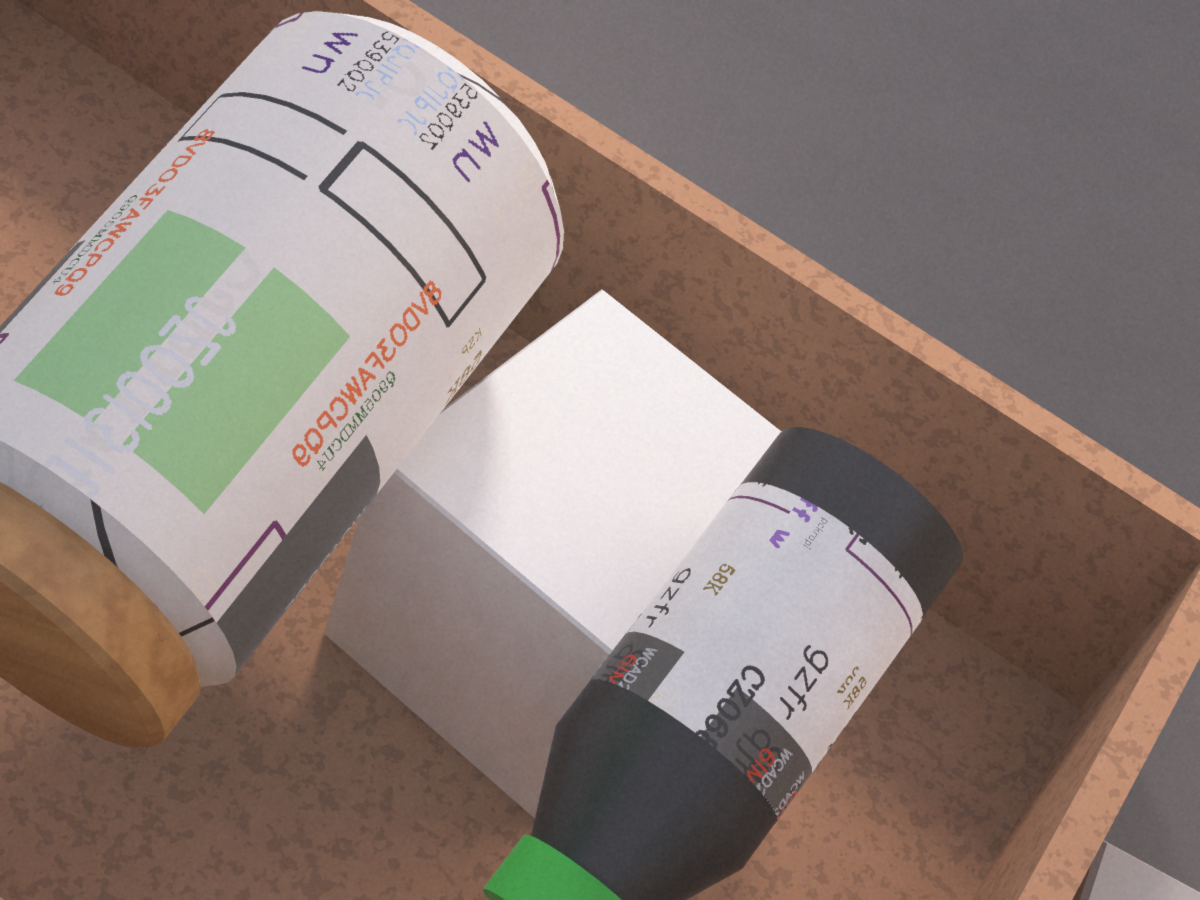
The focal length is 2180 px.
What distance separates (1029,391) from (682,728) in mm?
261

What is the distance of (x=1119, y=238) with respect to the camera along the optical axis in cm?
69.1

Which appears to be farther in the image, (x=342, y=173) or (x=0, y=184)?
(x=0, y=184)

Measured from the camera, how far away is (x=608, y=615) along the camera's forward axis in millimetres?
454

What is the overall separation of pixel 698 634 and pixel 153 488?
107mm

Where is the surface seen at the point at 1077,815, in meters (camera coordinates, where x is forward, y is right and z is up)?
(0.451, 0.099, -0.076)

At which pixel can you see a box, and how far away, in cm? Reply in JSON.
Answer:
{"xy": [538, 532], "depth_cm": 46.2}

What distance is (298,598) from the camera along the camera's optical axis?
52.0 centimetres

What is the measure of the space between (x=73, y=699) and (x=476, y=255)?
0.382 feet

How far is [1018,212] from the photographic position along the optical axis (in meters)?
0.686

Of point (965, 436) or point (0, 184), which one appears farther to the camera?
point (0, 184)

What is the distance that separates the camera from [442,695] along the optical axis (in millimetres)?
497

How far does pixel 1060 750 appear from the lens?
0.543m

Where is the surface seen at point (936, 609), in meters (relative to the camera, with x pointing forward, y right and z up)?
(0.570, 0.088, -0.042)

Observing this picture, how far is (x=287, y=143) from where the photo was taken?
1.379ft

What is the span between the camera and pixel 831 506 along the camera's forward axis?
0.426m

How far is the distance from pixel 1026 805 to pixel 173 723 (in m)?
0.226

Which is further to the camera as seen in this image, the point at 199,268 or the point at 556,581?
the point at 556,581
